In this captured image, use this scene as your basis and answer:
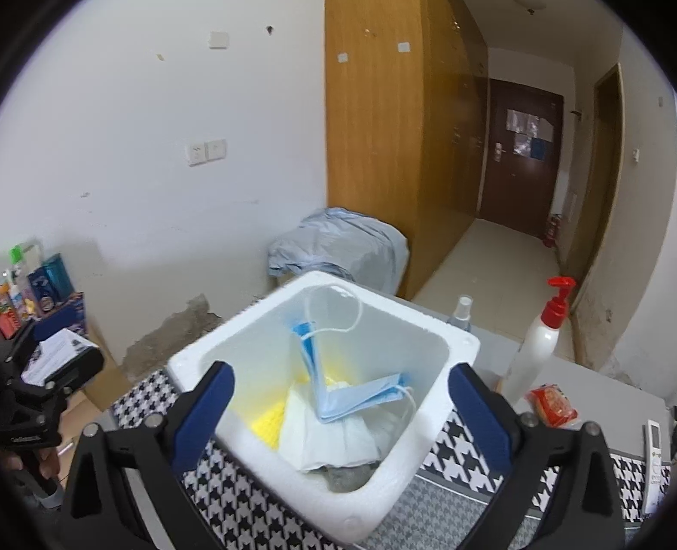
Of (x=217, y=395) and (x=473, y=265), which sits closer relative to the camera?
(x=217, y=395)

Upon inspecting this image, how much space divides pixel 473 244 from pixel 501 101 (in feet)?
6.746

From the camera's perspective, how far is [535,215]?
2736 millimetres

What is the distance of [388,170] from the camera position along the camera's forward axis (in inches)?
50.55

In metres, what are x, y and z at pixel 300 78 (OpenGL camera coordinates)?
(-0.201, 1.041, -1.098)

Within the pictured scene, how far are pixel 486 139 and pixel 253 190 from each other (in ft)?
10.380

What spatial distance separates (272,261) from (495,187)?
3162 mm

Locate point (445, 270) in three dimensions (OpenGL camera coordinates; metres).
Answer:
(0.887, 0.046, -2.061)

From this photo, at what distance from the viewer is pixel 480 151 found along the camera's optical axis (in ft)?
8.506

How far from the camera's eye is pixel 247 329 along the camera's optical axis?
204mm

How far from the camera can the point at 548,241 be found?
8.392ft

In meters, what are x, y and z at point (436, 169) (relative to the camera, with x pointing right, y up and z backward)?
(0.574, 0.626, -1.390)

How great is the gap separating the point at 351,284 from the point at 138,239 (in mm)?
951

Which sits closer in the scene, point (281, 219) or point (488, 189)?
point (281, 219)

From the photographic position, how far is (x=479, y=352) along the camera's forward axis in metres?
0.370

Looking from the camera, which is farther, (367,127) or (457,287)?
(457,287)

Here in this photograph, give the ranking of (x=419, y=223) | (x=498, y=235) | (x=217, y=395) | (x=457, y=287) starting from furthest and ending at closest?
1. (x=498, y=235)
2. (x=457, y=287)
3. (x=419, y=223)
4. (x=217, y=395)

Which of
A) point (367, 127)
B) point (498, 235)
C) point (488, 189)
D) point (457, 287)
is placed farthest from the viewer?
point (488, 189)

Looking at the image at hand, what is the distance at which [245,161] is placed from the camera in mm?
1069

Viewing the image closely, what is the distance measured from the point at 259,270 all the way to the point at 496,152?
3271 millimetres

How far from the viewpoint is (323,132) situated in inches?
54.41

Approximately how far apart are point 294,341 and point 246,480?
0.574 ft

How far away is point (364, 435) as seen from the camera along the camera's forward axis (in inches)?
8.36
